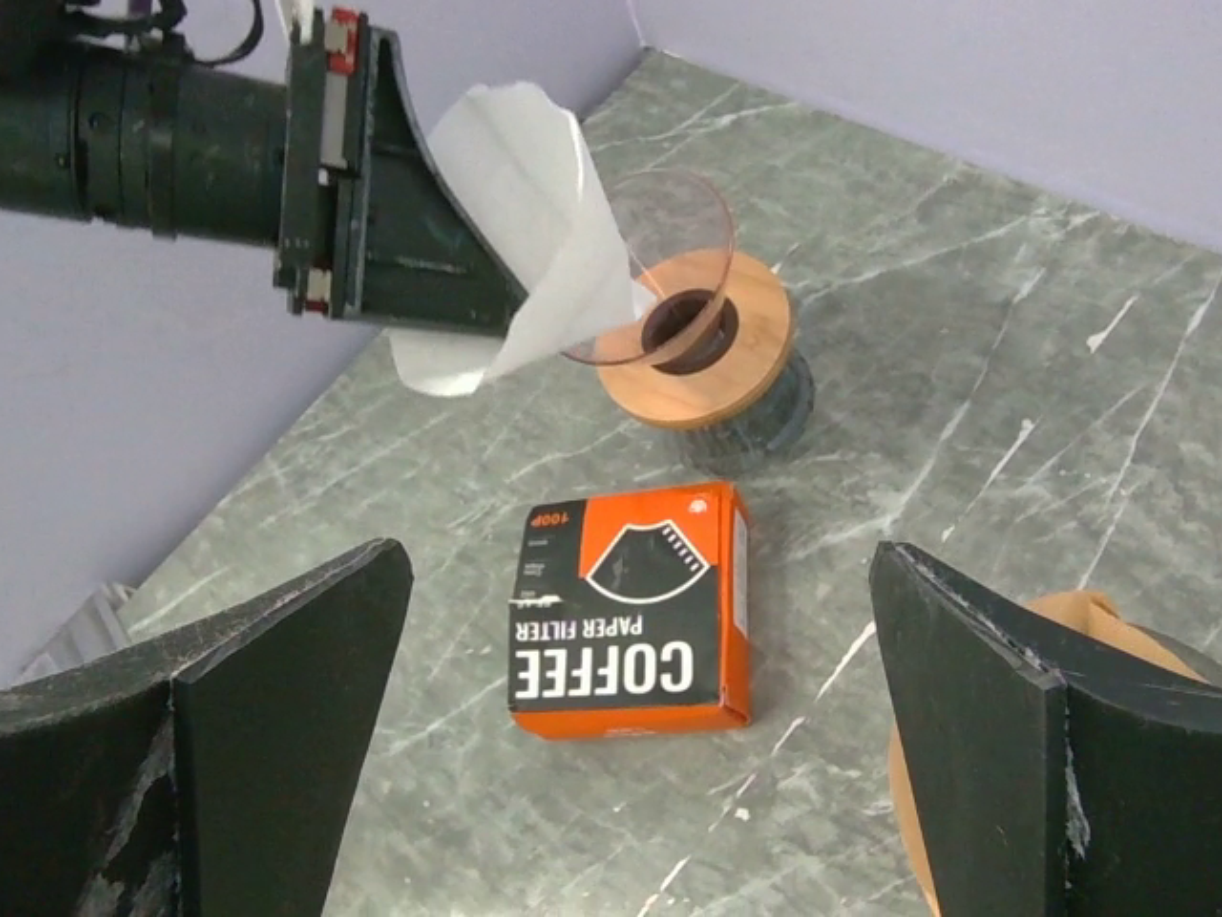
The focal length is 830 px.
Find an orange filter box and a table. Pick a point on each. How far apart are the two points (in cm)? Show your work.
Orange filter box: at (631, 612), depth: about 47.9 cm
Table: at (1070, 365), depth: about 51.5 cm
Offset across the image: about 30.9 cm
Depth offset = 51.5 - 47.9 = 3.6 cm
Straight-line distance = sqrt(offset across the image^2 + depth offset^2) = sqrt(30.9^2 + 3.6^2) = 31.1 cm
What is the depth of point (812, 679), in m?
0.483
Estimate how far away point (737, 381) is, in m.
0.462
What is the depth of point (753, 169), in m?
0.682
